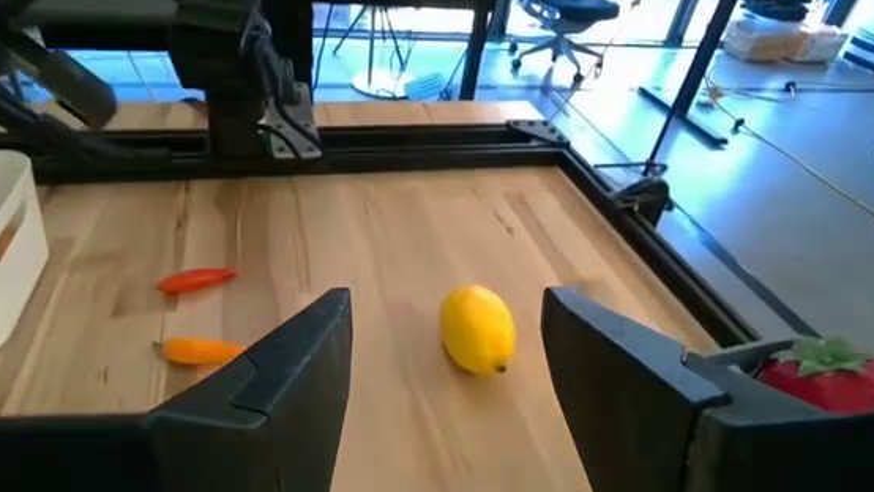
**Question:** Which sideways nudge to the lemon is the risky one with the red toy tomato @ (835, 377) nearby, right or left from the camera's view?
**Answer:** right

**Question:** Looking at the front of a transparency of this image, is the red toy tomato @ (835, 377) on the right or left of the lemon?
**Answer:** right

